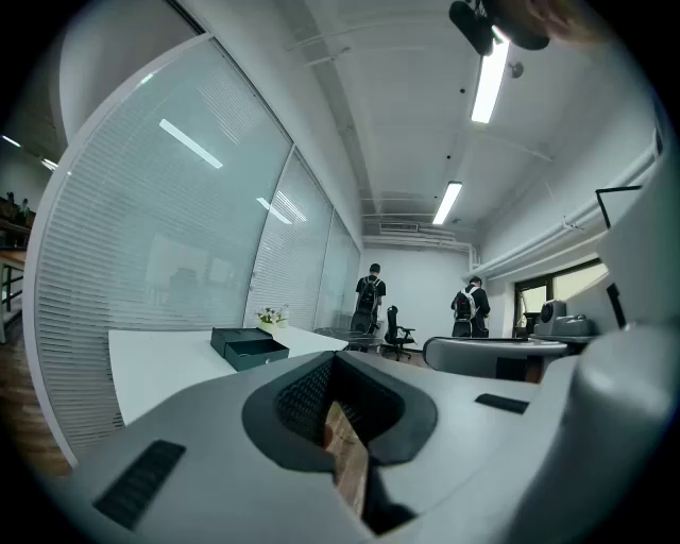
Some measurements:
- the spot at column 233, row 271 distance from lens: 88 centimetres
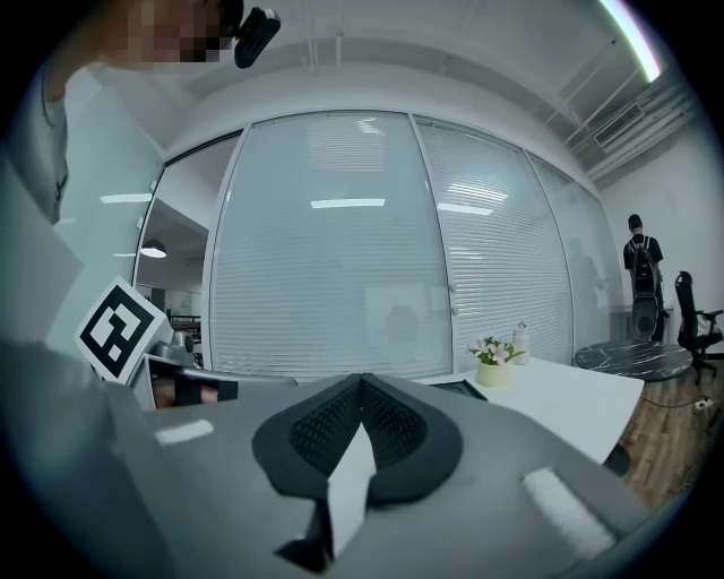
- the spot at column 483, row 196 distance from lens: 80 centimetres
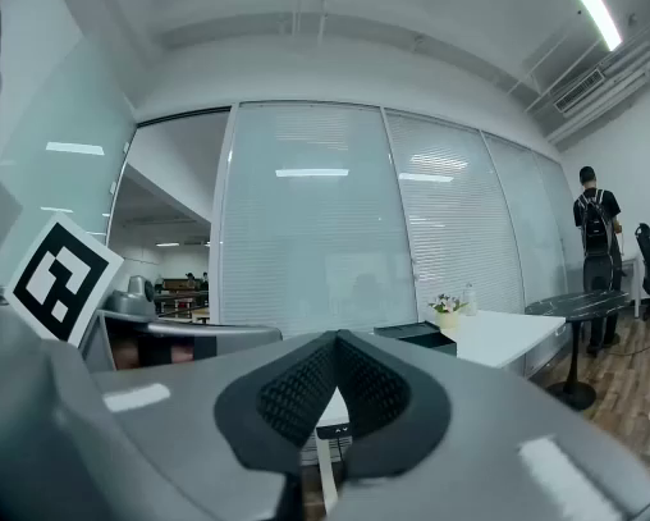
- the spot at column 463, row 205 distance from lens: 120 centimetres
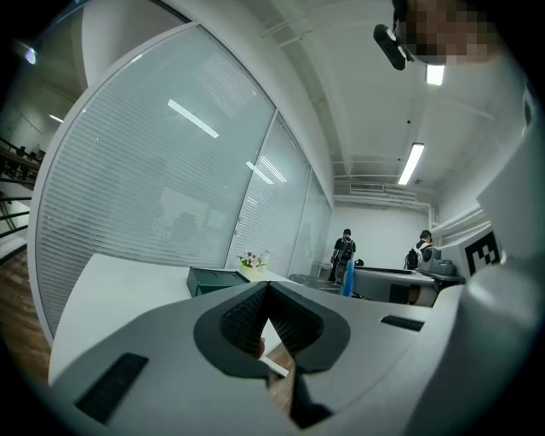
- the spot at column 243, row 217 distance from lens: 97 centimetres
